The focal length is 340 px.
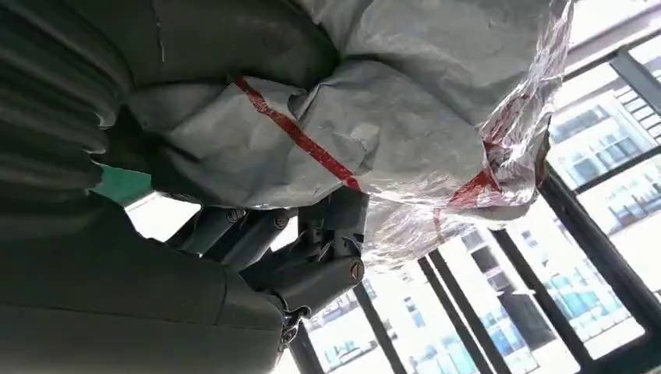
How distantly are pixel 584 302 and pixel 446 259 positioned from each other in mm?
1084

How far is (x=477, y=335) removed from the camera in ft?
9.058

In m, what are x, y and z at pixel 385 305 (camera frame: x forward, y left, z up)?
(2.967, -0.480, -1.028)

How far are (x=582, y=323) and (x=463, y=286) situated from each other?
2.972 feet

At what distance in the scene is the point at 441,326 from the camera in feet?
9.308

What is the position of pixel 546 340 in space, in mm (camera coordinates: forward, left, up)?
(2689, -1733, -1223)

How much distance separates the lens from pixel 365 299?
2998 mm

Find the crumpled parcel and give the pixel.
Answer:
[390,132]

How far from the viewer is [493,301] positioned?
2.834m

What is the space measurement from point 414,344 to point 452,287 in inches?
22.87

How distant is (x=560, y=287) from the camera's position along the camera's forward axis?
271.1 centimetres

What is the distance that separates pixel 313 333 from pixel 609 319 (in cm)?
236.4

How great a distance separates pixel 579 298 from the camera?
2.668 meters

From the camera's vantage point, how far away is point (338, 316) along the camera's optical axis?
2.991 metres

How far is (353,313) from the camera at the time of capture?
2.980 meters
